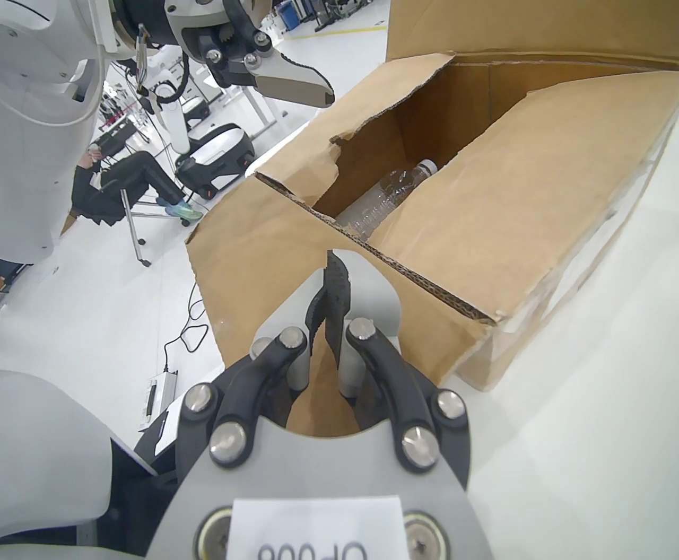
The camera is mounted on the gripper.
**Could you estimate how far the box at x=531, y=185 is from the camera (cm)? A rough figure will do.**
About 14 cm

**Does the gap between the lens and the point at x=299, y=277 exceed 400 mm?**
No

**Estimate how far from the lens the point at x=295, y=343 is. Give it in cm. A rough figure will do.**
About 8 cm

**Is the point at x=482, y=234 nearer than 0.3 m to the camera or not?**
Yes

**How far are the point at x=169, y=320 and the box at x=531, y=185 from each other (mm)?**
About 1800 mm

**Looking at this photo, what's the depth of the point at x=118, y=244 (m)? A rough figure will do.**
About 2.58 m

